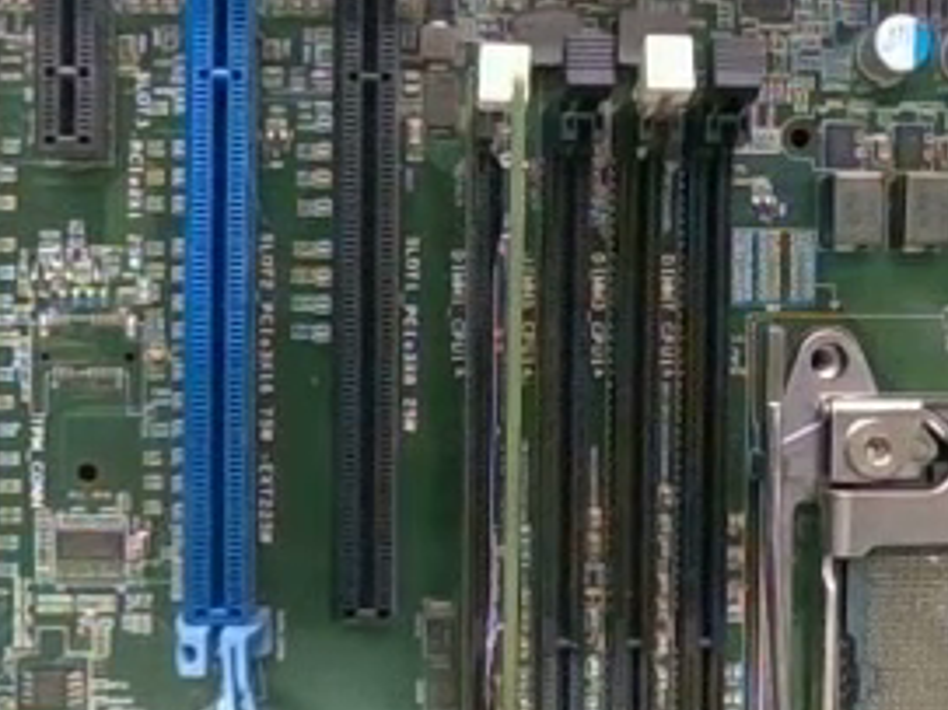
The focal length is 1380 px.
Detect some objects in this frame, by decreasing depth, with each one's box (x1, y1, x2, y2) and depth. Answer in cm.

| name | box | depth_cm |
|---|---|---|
| white plastic connector | [637, 35, 696, 115] | 18.1 |
| white plastic connector | [476, 42, 532, 112] | 18.0 |

